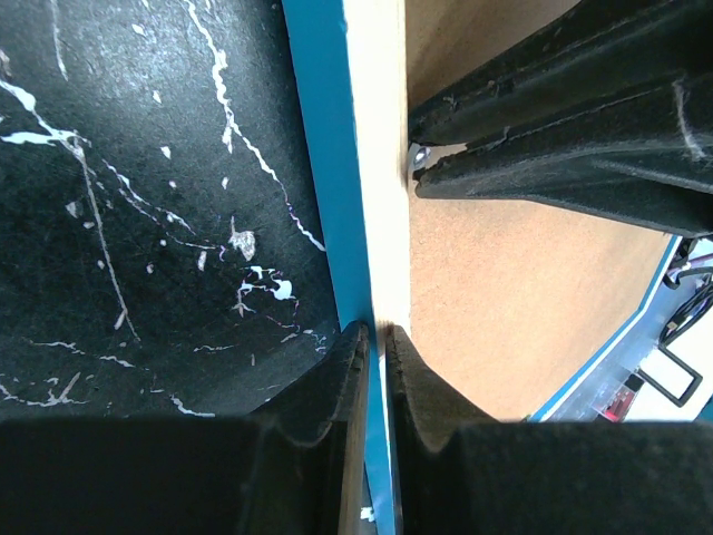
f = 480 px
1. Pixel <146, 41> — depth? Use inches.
The camera is 3.3 inches from pixel <146, 41>.
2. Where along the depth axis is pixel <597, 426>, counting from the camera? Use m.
Around 0.032 metres.
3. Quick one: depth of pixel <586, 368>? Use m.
Its depth is about 0.416 metres.
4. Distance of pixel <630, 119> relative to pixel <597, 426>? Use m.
approx 0.071 metres
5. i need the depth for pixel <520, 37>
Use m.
Roughly 0.135 metres.
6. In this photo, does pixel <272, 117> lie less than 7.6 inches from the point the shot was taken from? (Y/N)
Y.
